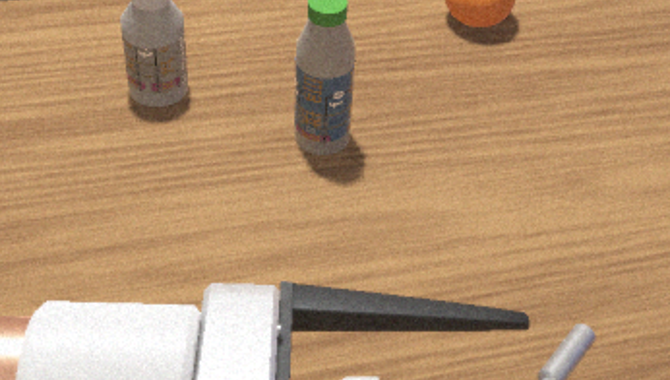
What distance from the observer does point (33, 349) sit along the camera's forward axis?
0.411 m

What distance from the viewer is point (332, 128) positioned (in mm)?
846

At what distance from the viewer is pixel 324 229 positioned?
2.660ft

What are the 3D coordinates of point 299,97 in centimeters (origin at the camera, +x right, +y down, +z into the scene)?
(-2.8, -7.4, 83.5)

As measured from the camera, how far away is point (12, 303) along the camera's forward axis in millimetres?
757

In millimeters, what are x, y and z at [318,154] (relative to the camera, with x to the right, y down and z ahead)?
(-13, -30, 866)

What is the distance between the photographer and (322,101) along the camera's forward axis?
2.702 feet

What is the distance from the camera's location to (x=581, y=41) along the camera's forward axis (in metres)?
0.988

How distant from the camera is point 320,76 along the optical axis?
805 millimetres

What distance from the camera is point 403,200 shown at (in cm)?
83.4
